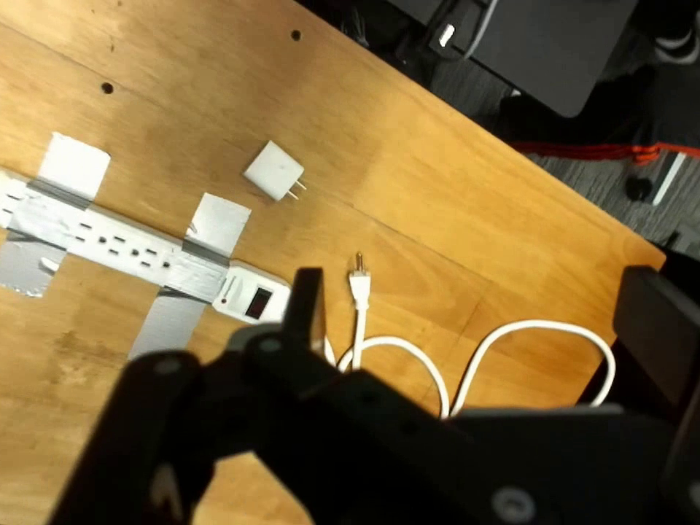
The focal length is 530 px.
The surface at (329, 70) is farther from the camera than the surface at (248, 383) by 41.3 cm.
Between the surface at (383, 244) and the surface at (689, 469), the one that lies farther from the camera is the surface at (383, 244).
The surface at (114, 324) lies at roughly 54.4 cm from the camera.
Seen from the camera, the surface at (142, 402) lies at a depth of 9.5 cm.
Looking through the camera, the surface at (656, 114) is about 86.2 cm away.
